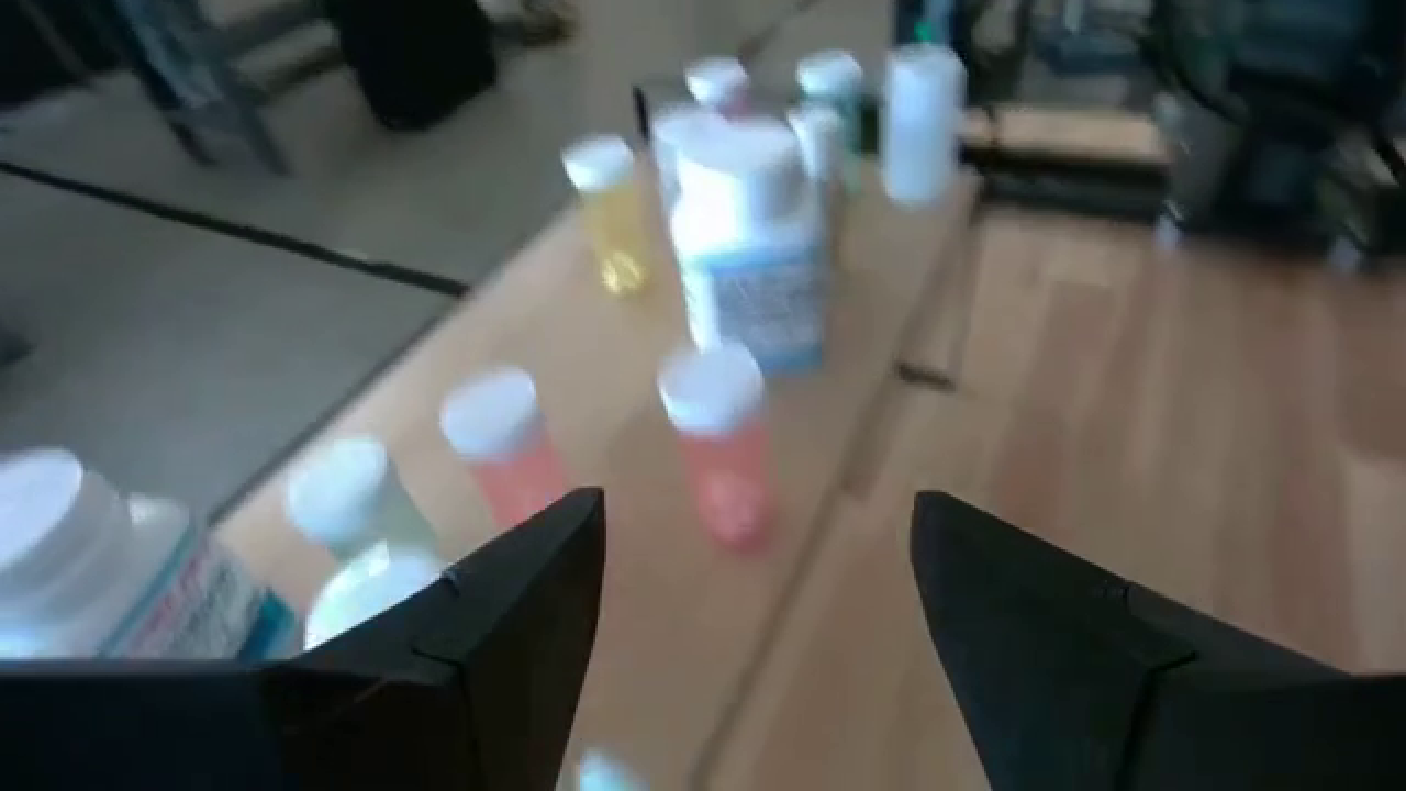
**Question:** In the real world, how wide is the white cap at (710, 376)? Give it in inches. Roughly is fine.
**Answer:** roughly 1 in

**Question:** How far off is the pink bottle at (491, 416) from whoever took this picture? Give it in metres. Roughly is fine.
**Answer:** Roughly 0.18 m.

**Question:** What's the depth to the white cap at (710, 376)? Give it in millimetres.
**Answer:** 181 mm.

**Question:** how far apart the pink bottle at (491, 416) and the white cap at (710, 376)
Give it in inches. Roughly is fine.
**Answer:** About 2 in.

